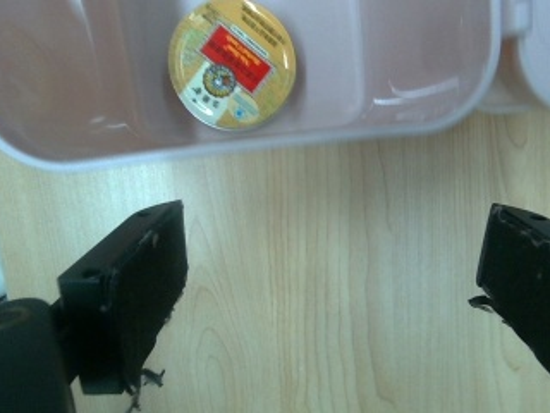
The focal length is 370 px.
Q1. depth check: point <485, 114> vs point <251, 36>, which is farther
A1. Point <485, 114>.

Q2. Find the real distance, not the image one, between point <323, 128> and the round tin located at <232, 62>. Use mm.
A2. 68 mm.

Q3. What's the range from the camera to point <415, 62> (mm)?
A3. 232 mm.

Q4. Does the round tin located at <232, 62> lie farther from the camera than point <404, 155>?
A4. No.

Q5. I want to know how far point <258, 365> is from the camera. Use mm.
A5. 267 mm.

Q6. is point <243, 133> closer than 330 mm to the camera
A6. Yes.

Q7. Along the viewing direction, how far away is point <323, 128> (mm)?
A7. 236 mm.

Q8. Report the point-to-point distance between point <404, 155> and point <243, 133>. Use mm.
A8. 107 mm.

